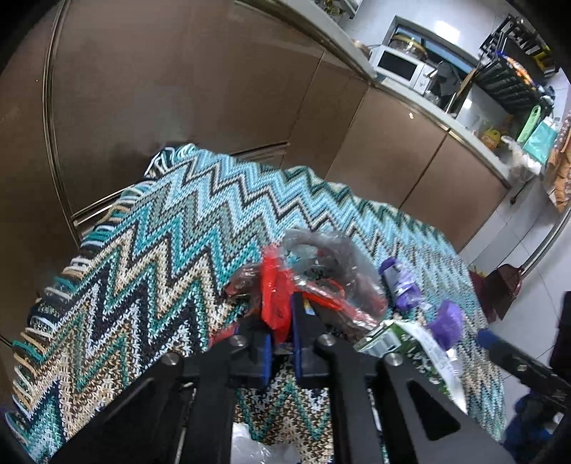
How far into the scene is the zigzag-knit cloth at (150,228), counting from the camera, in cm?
Around 18cm.
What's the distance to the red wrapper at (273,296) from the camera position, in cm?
Around 11cm.
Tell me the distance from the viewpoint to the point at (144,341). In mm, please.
Around 115mm.
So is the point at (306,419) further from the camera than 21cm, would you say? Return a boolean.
False
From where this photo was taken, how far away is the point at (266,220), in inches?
Around 10in.
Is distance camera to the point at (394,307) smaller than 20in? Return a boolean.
True
